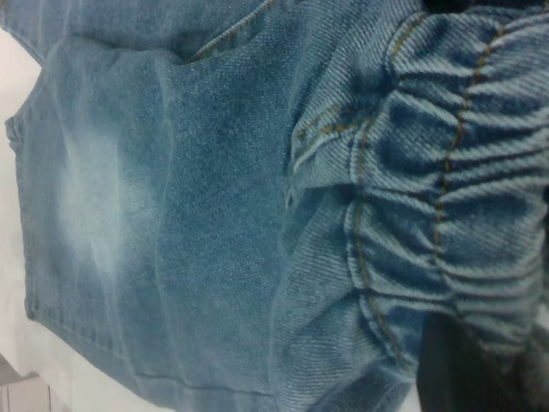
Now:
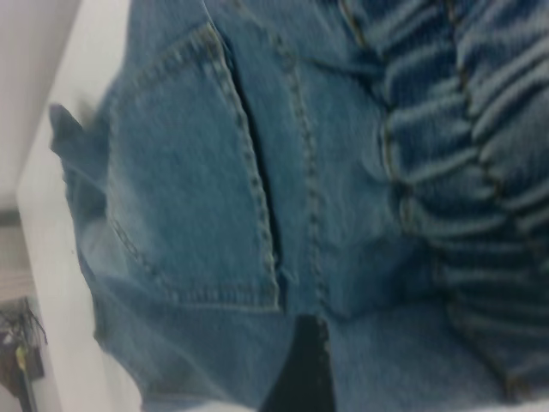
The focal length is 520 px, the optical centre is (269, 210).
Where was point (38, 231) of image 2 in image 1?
out of view
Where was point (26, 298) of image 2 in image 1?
out of view
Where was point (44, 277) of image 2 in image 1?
out of view
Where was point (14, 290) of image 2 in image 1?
out of view
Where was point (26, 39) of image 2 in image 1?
out of view
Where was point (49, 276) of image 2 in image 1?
out of view
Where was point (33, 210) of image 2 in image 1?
out of view
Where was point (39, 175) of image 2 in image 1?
out of view
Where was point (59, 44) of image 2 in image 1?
out of view
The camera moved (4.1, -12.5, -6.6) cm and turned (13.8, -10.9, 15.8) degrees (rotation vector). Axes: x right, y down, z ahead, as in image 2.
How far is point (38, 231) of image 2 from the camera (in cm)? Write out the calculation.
Same point in image 1: out of view, so can't triangulate
Depth ≈ 85.7 cm
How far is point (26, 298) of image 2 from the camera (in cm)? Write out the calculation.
Same point in image 1: out of view, so can't triangulate
Depth ≈ 109.1 cm
